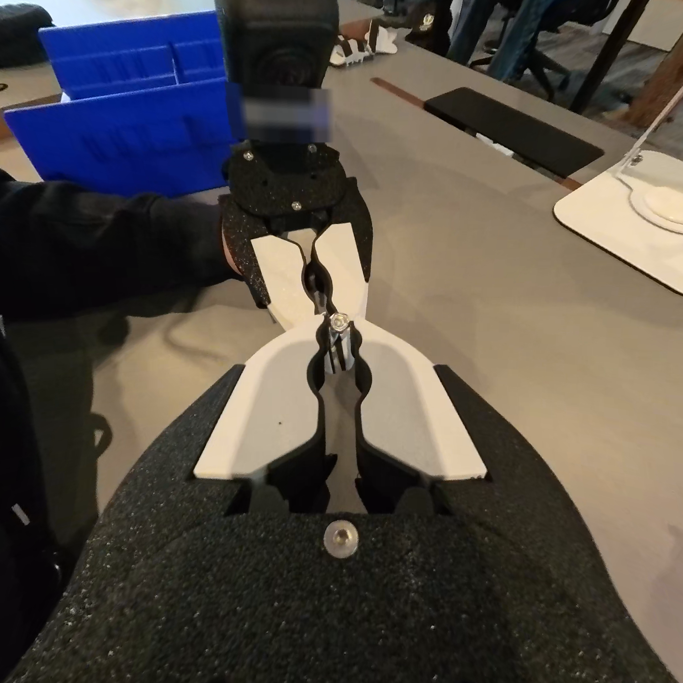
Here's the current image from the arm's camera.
- more remote of the point at <619, 149> and the nut near <338, 321>: the point at <619, 149>
- camera range to the point at <224, 427>: 7 centimeters
- camera depth of the point at <90, 532>: 18 centimeters
- real distance the point at <90, 532> to the nut near <338, 321>: 20 centimeters
- the point at <621, 208> z-depth: 32 centimeters
- further back: the point at <180, 592> or the point at <618, 38>: the point at <618, 38>
- the point at <181, 133> camera depth: 29 centimeters
